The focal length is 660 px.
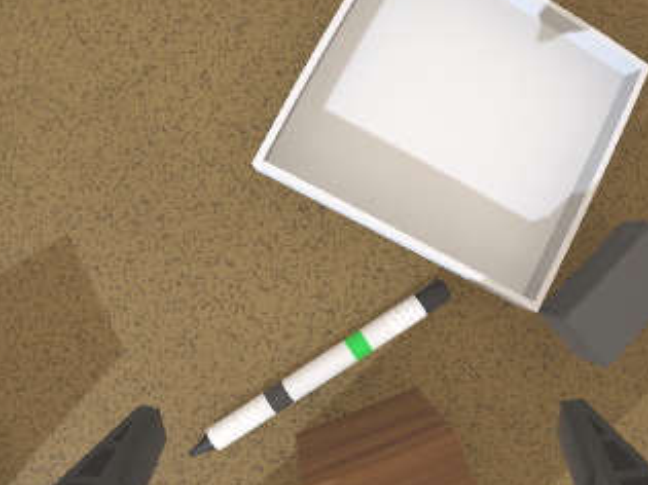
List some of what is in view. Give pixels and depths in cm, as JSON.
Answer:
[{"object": "tray", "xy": [455, 114], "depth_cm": 25.9}, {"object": "pen", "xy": [324, 368], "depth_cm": 25.0}]

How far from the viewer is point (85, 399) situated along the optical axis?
255 millimetres

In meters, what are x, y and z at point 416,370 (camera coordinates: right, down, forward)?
(0.037, 0.052, 0.262)

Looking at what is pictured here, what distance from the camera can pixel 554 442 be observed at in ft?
0.872

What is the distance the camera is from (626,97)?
251mm

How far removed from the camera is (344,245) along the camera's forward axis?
0.260 meters

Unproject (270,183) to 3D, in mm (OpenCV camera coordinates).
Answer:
(-21, -23, 259)

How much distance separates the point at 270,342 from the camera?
0.850ft

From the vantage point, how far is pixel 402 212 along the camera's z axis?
258mm

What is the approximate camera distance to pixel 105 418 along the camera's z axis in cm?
25.6

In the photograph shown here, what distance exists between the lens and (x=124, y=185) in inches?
10.06
